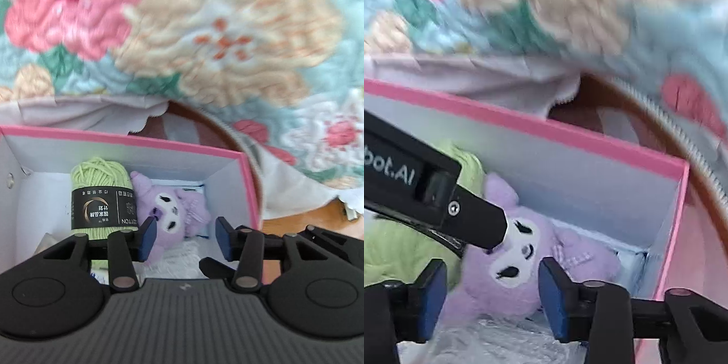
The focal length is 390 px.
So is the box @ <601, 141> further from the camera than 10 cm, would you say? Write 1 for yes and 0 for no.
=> 1
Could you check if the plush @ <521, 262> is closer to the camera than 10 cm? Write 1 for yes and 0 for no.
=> 0
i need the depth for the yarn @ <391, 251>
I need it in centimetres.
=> about 23.5 cm
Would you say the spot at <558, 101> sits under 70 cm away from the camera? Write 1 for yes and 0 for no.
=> 1
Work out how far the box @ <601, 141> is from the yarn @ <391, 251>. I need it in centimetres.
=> about 14.9 cm
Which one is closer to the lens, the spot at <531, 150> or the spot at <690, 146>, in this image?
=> the spot at <690, 146>
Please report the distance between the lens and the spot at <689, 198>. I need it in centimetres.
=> about 23.6 cm
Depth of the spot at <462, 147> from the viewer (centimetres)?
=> about 29.2 cm
